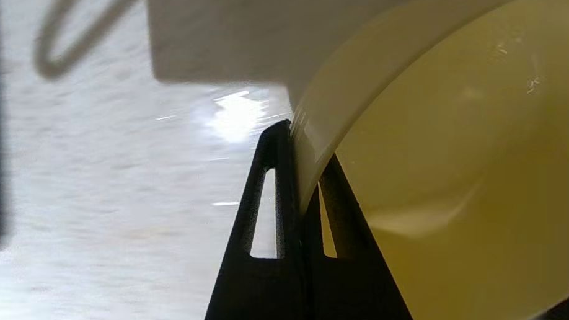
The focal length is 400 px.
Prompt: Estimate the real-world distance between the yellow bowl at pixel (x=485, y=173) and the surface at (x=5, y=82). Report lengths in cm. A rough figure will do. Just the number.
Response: 21

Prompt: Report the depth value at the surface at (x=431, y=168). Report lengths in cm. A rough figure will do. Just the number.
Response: 17

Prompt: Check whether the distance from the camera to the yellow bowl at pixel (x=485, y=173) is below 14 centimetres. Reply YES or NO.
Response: NO

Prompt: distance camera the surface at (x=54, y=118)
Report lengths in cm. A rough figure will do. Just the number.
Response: 18

